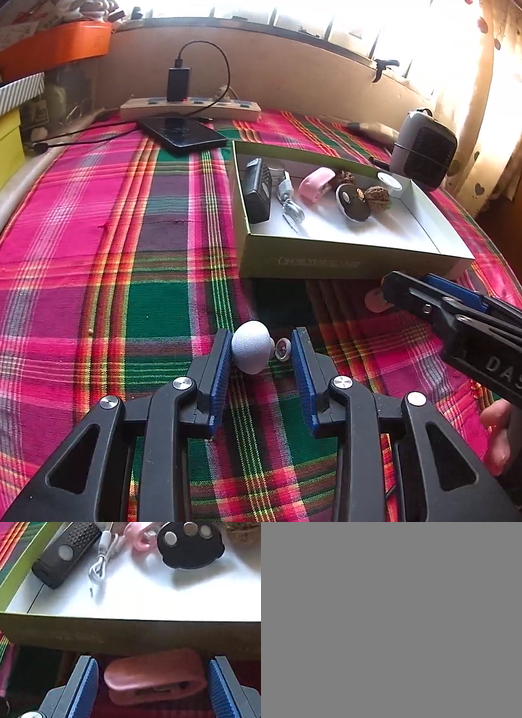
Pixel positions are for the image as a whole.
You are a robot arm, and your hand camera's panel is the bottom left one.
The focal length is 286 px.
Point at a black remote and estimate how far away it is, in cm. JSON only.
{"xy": [68, 551], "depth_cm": 21.4}
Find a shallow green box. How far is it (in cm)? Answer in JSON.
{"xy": [199, 640], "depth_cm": 13.2}
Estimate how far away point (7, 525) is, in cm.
33.0
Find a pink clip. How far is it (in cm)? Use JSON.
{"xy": [148, 522], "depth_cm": 21.1}
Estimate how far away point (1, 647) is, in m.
0.19
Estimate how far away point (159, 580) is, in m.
0.20
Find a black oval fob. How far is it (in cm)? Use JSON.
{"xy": [189, 543], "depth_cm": 19.5}
